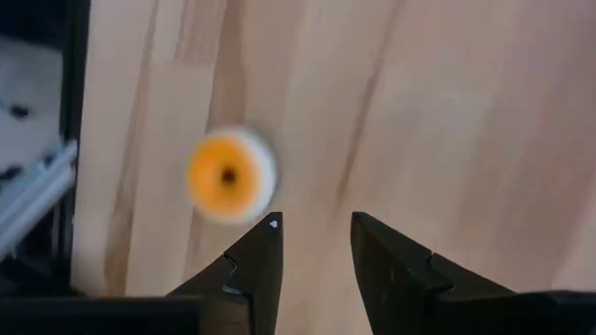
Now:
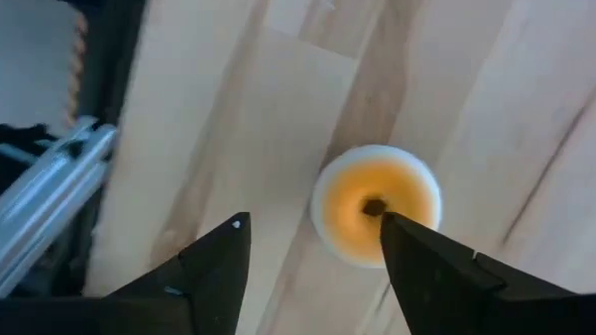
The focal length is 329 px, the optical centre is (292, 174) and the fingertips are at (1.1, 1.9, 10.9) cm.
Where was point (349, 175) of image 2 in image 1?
[202, 154]
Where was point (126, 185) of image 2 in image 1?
[88, 182]
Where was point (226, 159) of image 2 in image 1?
[144, 155]
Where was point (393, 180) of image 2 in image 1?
[230, 155]
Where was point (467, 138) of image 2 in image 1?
[296, 110]
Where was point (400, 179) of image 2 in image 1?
[234, 153]
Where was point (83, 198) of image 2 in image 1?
[59, 194]
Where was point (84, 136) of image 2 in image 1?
[54, 147]
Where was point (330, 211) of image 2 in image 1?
[193, 182]
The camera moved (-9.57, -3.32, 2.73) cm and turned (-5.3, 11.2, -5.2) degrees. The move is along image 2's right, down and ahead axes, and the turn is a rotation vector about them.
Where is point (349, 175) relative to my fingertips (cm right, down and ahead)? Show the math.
Same point in image 1: (202, 154)
Lens distortion: small
With the camera's turn undone = (202, 154) rotated by (5.3, -11.2, 5.2) degrees = (130, 108)
Shift in x = 130 - 349 = -219 px
Pixels from centre = 130 - 292 = -162 px
Depth = (focal length * move right - pixels from centre * move ahead) / shift = (329 * (-9.57) - (-162) * 2.73) / (-219) = (-3148.53 - (-442.26)) / (-219) = -2706.27 / (-219) = 12.4 cm
Right of the camera = (x - centre x) * depth / focal length = (349 - 292) * 12.4 / 329 = 2.1 cm
Down from the camera = (y - centre y) * depth / focal length = (175 - 174) * 12.4 / 329 = 0.0 cm
Offset = (right, down, depth) - fingertips = (2.1, 0.0, 12.4) - (1.1, 1.9, 10.9) = (1.0, -1.9, 1.5) cm
Would closing now pinch that exact spot? no
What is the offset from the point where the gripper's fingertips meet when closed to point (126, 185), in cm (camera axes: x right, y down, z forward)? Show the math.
Same point in image 1: (88, 182)
Lens distortion: small
With the camera's turn undone = (88, 182) rotated by (5.3, -11.2, 5.2) degrees = (-15, 125)
Shift in x = -15 - 126 = -141 px
Pixels from centre = -15 - 292 = -307 px
Depth = (focal length * move right - pixels from centre * move ahead) / shift = (329 * (-9.57) - (-307) * 2.73) / (-141) = (-3148.53 - (-838.11)) / (-141) = -2310.42 / (-141) = 16.4 cm
Right of the camera = (x - centre x) * depth / focal length = (126 - 292) * 16.4 / 329 = -8.3 cm
Down from the camera = (y - centre y) * depth / focal length = (185 - 174) * 16.4 / 329 = 0.5 cm
Offset = (right, down, depth) - fingertips = (-8.3, 0.5, 16.4) - (1.1, 1.9, 10.9) = (-9.4, -1.4, 5.5) cm
Would closing now pinch that exact spot? no
